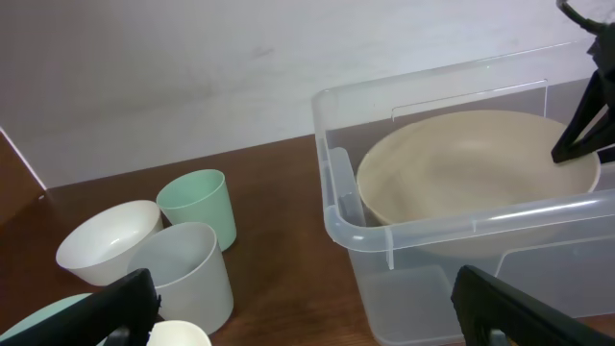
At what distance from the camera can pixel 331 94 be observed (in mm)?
372

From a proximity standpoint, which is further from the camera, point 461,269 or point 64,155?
point 64,155

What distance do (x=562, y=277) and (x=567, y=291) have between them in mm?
20

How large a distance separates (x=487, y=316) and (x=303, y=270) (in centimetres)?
25.9

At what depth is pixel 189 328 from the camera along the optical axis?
0.605ft

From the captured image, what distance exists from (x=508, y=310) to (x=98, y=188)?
2.257ft

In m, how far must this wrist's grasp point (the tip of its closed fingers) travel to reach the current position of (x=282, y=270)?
0.246

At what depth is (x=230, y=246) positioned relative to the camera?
0.378m

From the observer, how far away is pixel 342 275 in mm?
309

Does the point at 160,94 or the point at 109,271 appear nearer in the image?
the point at 109,271

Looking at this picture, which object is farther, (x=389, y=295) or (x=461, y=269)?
(x=389, y=295)

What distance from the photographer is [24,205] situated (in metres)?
0.590

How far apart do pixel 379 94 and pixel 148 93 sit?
424 mm

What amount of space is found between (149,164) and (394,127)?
49.0 centimetres

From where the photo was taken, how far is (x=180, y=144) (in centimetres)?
61.2

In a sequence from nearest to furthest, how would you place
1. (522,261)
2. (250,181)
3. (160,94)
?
(522,261)
(250,181)
(160,94)

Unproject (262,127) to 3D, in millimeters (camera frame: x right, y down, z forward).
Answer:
(-90, -90, 610)

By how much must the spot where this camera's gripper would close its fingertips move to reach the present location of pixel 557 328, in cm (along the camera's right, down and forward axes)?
(4.9, -0.4, -3.6)

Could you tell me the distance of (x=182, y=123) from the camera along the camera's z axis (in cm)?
59.3

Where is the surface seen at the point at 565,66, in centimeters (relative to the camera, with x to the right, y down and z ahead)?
(31.0, -12.9, 37.2)

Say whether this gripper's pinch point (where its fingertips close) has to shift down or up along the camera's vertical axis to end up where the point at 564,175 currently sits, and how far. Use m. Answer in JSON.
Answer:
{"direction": "up", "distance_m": 0.032}

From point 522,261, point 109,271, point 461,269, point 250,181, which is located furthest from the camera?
point 250,181

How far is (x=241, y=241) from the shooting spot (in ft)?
1.251

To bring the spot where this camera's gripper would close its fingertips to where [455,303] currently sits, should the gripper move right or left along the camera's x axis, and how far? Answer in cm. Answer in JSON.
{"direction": "right", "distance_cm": 4.6}

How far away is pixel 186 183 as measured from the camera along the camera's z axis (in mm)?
373

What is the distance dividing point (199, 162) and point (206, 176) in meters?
0.251

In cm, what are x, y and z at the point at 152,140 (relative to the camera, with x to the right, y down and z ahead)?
(-30.5, -6.4, 60.5)
